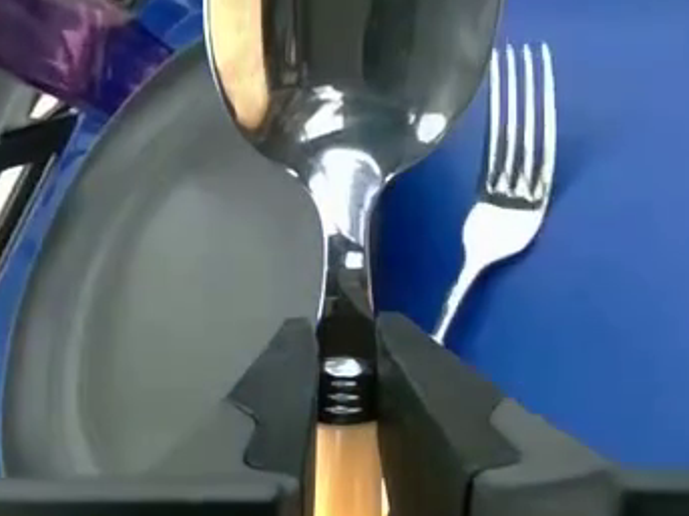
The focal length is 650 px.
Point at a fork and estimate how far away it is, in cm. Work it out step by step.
Pixel: (505, 215)
Edges: (478, 190), (547, 204)
Size in pixels = √((547 − 478)² + (204 − 190)²) = 70 px
Physical size ≈ 2.3 cm
Depth = focal length × physical size ÷ size in pixels = 650 × 2.3 ÷ 70 = 21.4 cm
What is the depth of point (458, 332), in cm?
20.2
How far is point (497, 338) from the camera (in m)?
0.19
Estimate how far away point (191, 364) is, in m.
0.29
